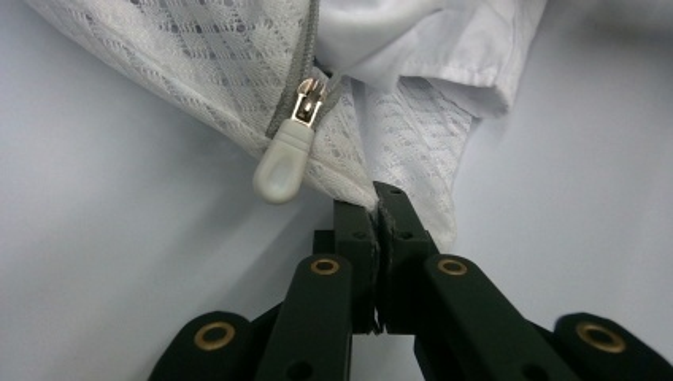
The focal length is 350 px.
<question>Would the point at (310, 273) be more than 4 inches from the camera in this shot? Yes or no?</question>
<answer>no</answer>
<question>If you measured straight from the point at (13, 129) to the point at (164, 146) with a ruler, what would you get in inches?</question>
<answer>1.8 inches</answer>
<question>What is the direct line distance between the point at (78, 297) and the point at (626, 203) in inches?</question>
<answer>7.8 inches</answer>
